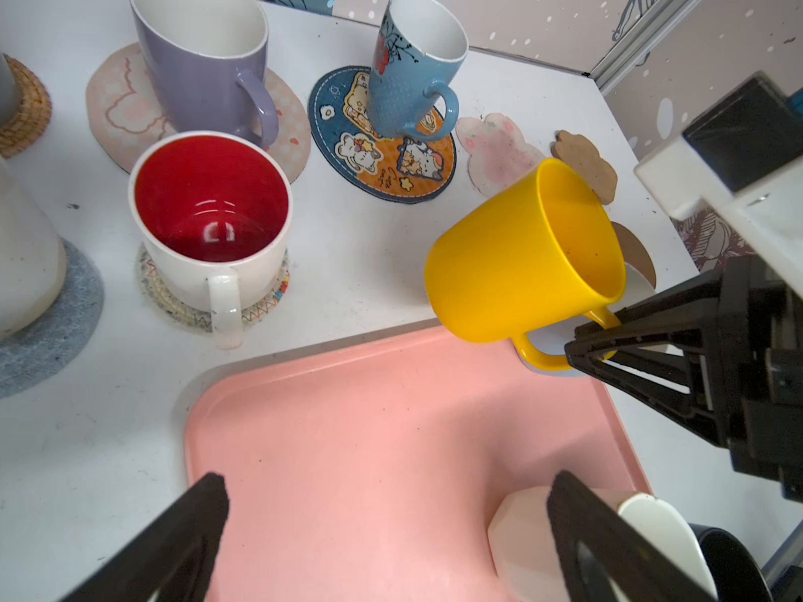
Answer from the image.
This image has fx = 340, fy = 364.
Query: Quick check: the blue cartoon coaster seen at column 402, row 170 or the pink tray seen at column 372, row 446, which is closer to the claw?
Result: pink tray
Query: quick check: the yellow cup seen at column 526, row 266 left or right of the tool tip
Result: right
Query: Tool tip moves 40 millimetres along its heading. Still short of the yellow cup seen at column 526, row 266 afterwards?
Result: yes
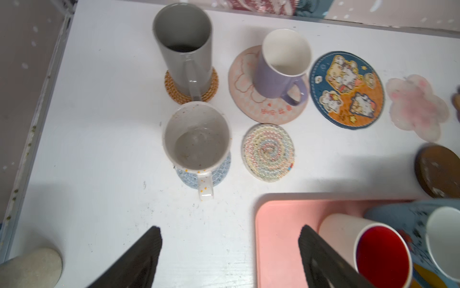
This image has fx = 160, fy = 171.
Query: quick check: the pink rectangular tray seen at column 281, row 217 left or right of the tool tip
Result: right
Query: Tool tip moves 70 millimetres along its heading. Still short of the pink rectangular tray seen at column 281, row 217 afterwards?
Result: yes
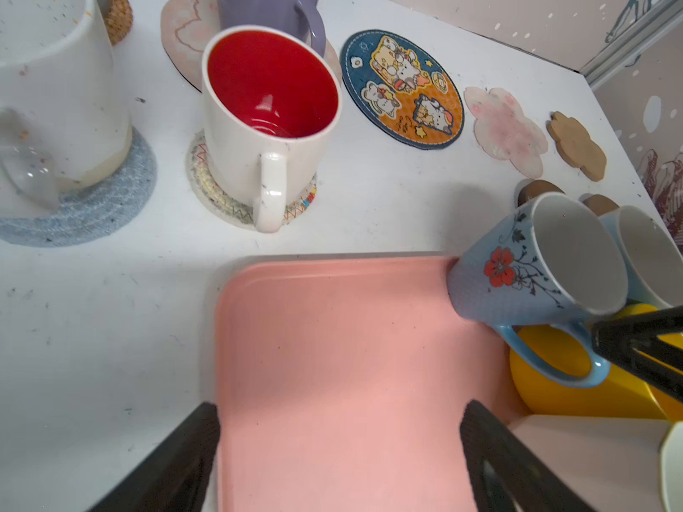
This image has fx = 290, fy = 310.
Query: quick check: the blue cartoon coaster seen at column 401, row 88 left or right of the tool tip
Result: right
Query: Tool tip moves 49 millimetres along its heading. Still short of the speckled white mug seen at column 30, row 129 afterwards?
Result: yes
